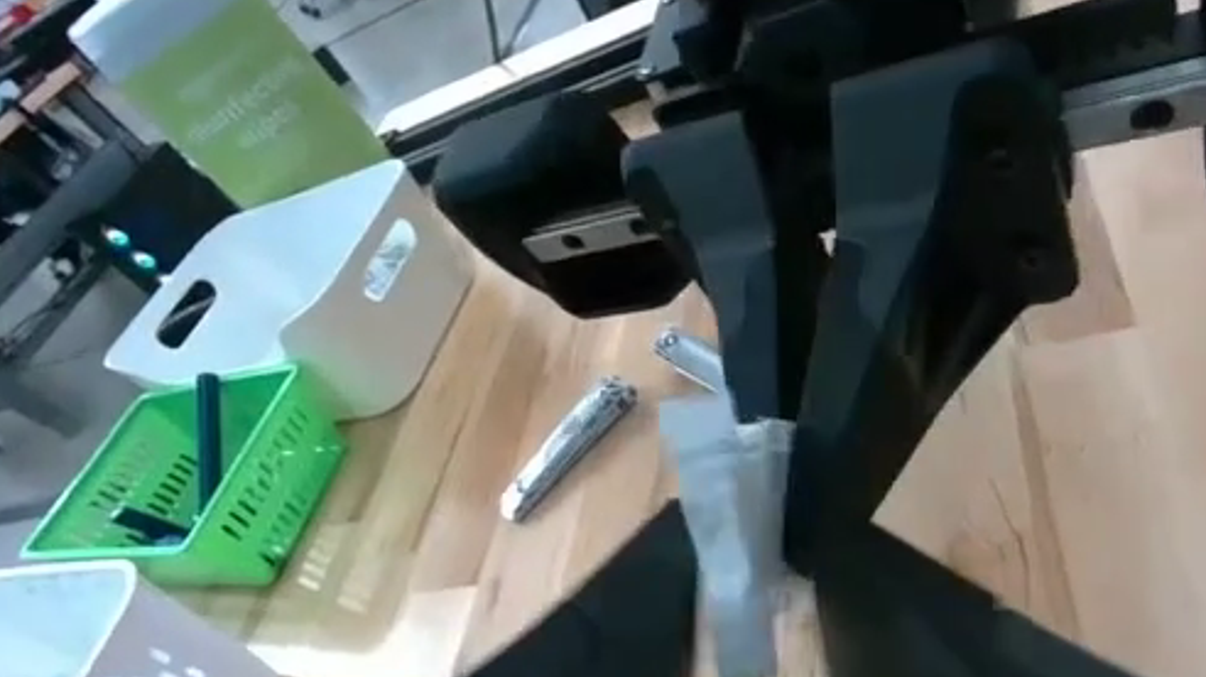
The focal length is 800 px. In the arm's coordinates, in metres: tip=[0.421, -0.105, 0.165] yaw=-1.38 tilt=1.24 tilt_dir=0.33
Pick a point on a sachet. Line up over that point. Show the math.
Sachet: pixel (736, 540)
Going straight down, the gripper lands at: (757, 550)
Offset right in the image ≈ 0.000 m
Offset up in the image ≈ -0.006 m
Image right, in the arm's axes = (cos(yaw), sin(yaw)) = (cos(-1.38), sin(-1.38)) = (0.190, -0.982)
Image up, in the arm's axes = (-sin(yaw), cos(yaw)) = (0.982, 0.190)
Move = offset right × image right + offset up × image up = 0.000 × (0.190, -0.982) + (-0.006) × (0.982, 0.190) = (-0.006, -0.001) m
Goal = tip + move = (0.421, -0.105) + (-0.006, -0.001) = (0.415, -0.106) m
Distance to move = √((-0.006)² + (-0.001)²) = 0.006 m
Already lined up (within 0.02 m)? 0.006 < 0.02, so yes
